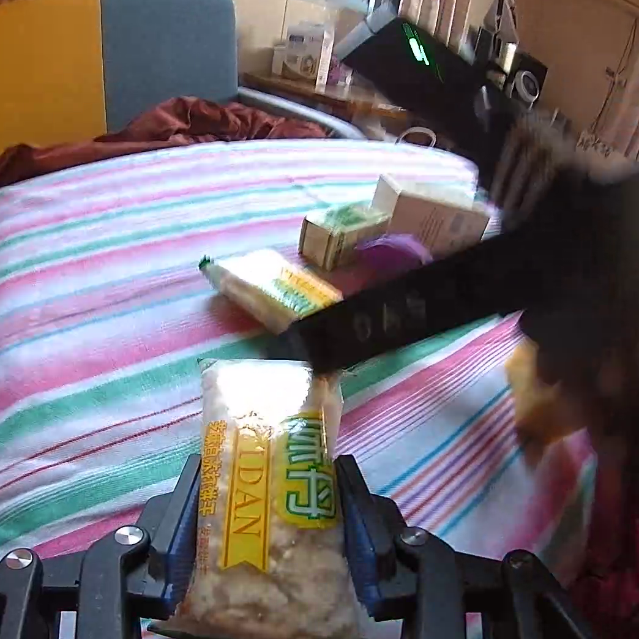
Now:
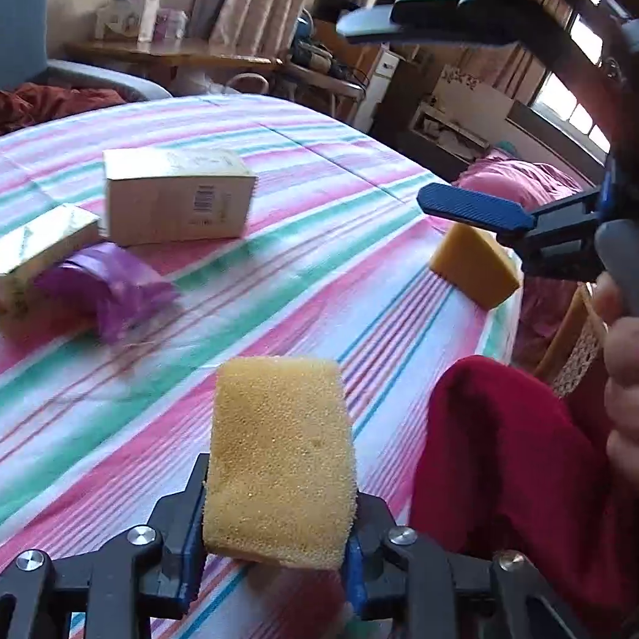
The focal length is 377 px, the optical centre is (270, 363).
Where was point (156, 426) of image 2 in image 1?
[452, 360]
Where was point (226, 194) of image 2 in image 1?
[469, 225]
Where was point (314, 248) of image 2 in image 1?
hidden
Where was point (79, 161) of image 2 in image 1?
[333, 176]
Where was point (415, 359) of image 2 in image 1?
hidden
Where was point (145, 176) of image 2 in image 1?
[423, 197]
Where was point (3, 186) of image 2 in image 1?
[268, 178]
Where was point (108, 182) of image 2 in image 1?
[393, 195]
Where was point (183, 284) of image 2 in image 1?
hidden
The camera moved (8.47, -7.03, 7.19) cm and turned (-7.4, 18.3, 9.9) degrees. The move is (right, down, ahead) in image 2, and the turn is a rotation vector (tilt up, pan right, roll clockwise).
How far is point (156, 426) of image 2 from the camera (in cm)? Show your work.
In image 1: (452, 360)
Lens distortion: too large to triangulate
Estimated depth ≈ 15.7 cm
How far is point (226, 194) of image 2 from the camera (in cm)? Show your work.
In image 1: (469, 225)
Lens distortion: too large to triangulate
Estimated depth ≈ 22.9 cm
